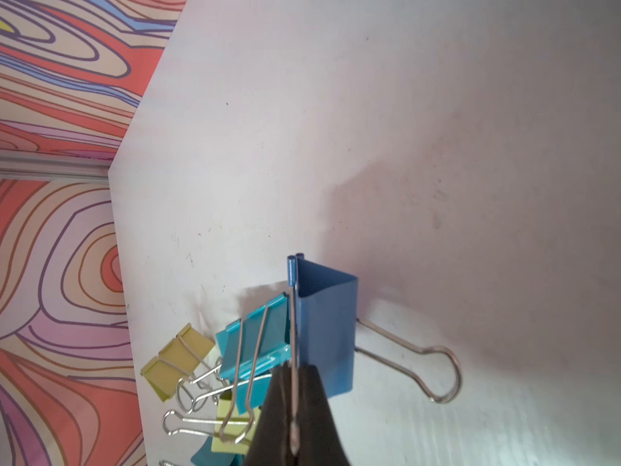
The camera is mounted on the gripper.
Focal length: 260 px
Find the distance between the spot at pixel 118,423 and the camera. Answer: 45.5 cm
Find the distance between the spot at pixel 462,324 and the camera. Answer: 10.2 cm
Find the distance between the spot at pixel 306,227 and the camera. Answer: 15.1 cm
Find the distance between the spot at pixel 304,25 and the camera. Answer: 14.5 cm
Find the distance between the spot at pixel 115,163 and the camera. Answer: 44.4 cm
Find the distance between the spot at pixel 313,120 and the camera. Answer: 14.4 cm
